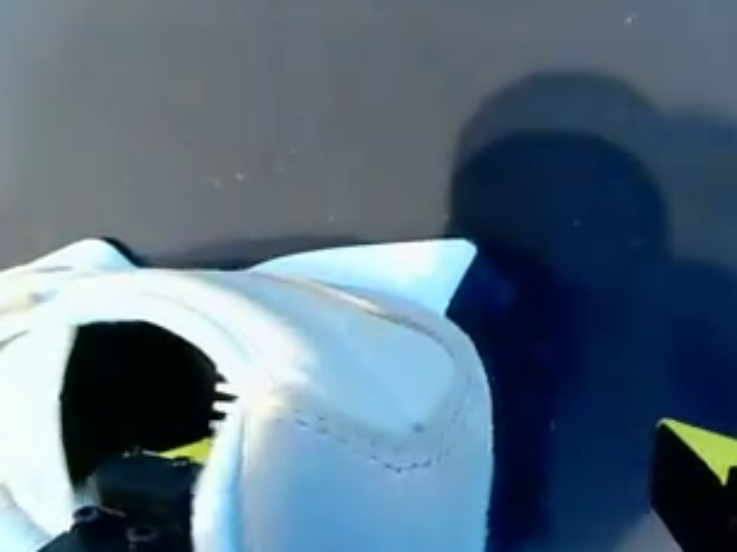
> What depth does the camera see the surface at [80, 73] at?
The scene depth at the surface at [80, 73] is 20.3 cm.
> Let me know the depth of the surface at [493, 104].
The estimated depth of the surface at [493, 104] from the camera is 14.6 cm.
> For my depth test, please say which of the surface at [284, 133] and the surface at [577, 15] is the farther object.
Of the surface at [284, 133] and the surface at [577, 15], the more remote from the camera is the surface at [284, 133].
